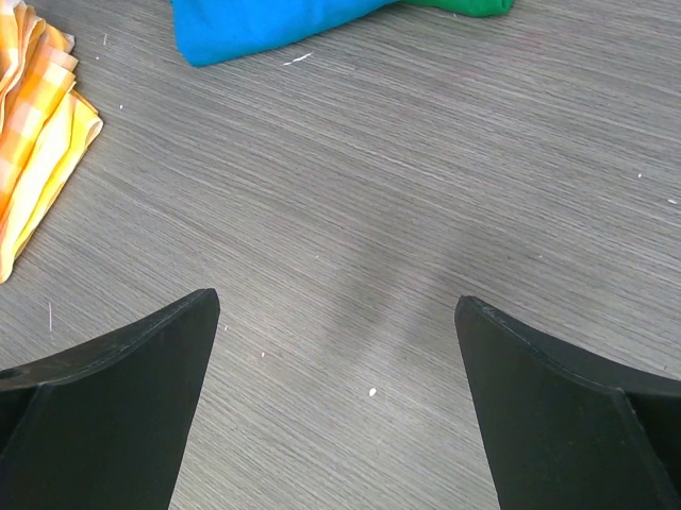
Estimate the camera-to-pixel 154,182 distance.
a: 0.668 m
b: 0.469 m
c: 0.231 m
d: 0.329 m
d: 0.329 m
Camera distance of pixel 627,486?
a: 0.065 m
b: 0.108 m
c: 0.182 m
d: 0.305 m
a: 0.065 m
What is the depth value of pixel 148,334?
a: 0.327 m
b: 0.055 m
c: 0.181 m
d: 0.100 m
d: 0.100 m
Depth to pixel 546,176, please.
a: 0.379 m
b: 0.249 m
b: 0.249 m
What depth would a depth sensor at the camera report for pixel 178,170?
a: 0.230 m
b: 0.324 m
b: 0.324 m
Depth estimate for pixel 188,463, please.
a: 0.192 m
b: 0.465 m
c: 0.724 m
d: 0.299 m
d: 0.299 m
